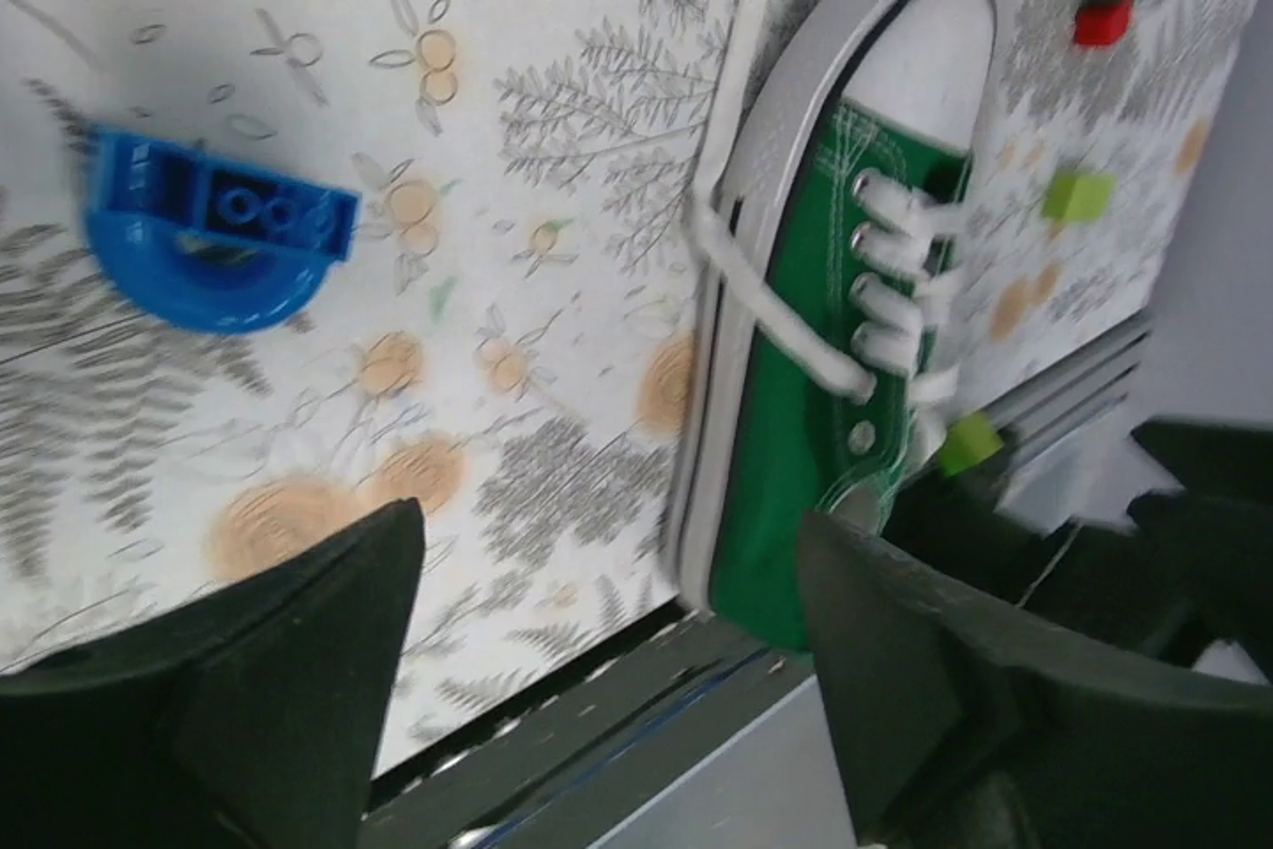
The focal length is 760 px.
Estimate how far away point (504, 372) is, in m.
0.236
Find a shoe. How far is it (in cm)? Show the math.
Location: (812, 432)
Edge pixels: (699, 303), (938, 330)
Size in the image = sqrt((938 - 699)^2 + (330 - 303)^2) = 241 px
Physical size ≈ 8.3 cm
Distance from the camera = focal length * physical size / size in the image = 760 * 8.3 / 241 = 26.2 cm
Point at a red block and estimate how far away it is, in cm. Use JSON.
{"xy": [1098, 36], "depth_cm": 35.6}
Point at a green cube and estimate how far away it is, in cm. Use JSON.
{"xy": [1077, 198], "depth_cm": 41.1}
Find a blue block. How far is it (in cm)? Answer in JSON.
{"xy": [218, 237], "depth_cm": 15.2}
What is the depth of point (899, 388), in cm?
26.1
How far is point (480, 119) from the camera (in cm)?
19.7
